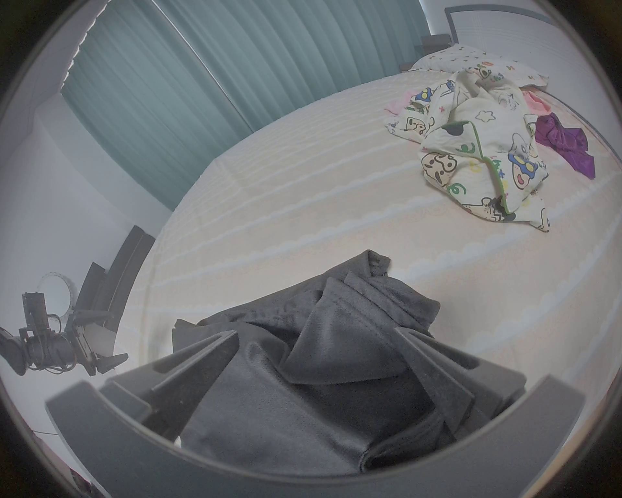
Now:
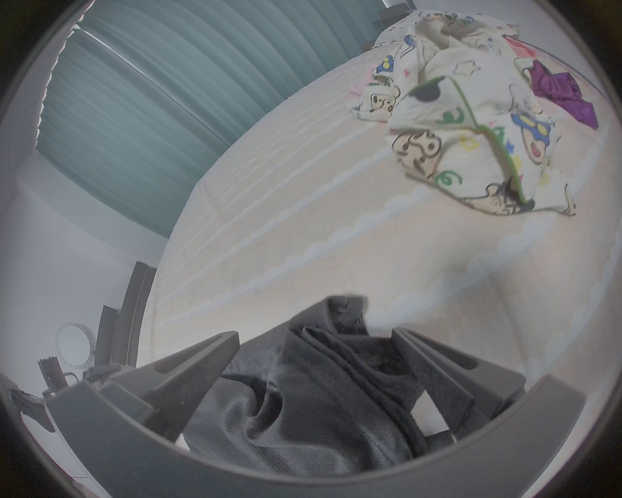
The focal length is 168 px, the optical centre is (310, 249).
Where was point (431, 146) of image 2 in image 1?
[449, 164]
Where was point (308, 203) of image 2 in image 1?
[344, 190]
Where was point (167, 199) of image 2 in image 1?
[178, 170]
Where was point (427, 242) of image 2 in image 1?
[436, 229]
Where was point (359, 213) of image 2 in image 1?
[387, 203]
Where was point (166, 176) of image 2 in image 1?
[183, 147]
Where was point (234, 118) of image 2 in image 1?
[263, 106]
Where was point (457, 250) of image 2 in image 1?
[457, 237]
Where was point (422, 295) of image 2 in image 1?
[431, 262]
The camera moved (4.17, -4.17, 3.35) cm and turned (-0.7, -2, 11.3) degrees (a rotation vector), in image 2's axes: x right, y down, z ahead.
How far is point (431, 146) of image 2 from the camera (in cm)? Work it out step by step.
Match in image 1: (449, 164)
Lens distortion: too large to triangulate
Estimated depth ≈ 8.8 cm
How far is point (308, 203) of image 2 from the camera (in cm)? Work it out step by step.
Match in image 1: (344, 190)
Lens distortion: small
Without the rotation = (344, 190) rotated by (0.7, 2, -11.3) degrees = (338, 181)
Disparity in x = 338 - 308 = 30 px
Pixels from centre = 338 - 310 = 28 px
Depth = (focal length · move right - pixels from centre · move ahead) / disparity = (168 · 4.17 - 28 · 3.35) / 30 = (700.56 - 93.8) / 30 = 606.76 / 30 = 20.2 cm
